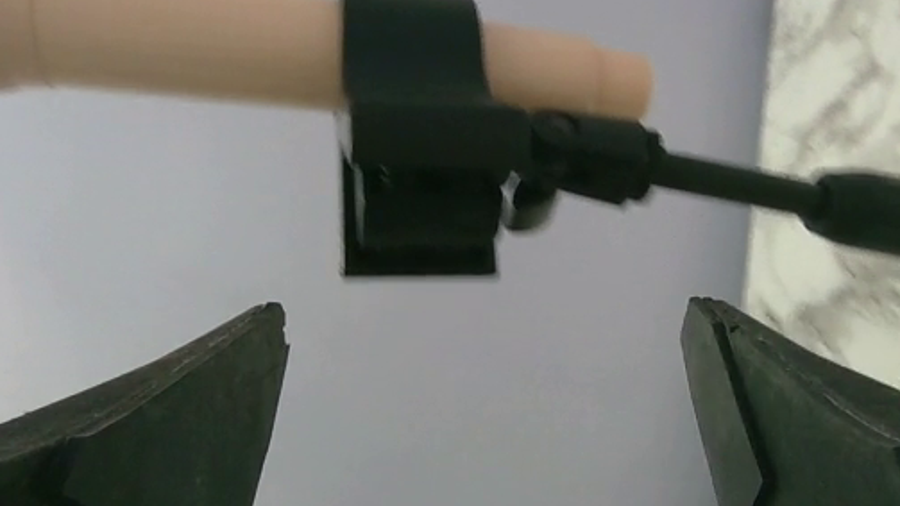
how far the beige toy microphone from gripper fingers 0.143 m.
